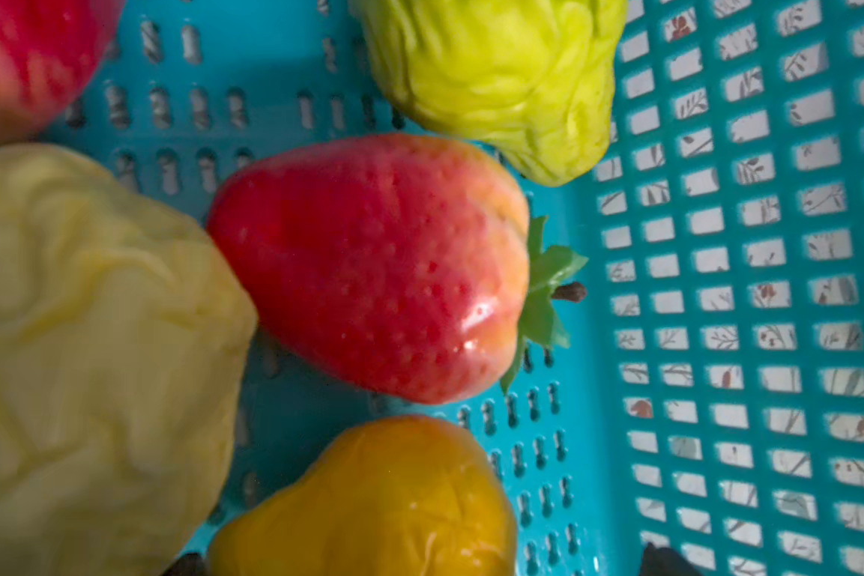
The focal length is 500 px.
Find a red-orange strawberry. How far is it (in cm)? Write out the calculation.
Location: (377, 238)
Edge pixels: (338, 140), (478, 393)
Span in the image = √((478 − 338)² + (393 − 140)²) = 289 px
Physical span ≈ 6.1 cm
Distance = focal length × physical span ÷ span in the image = 500 × 6.1 ÷ 289 = 10.6 cm
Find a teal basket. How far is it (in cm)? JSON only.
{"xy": [807, 219], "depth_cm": 12.6}
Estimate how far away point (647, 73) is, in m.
0.153
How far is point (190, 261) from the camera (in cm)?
8.0
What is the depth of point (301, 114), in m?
0.141
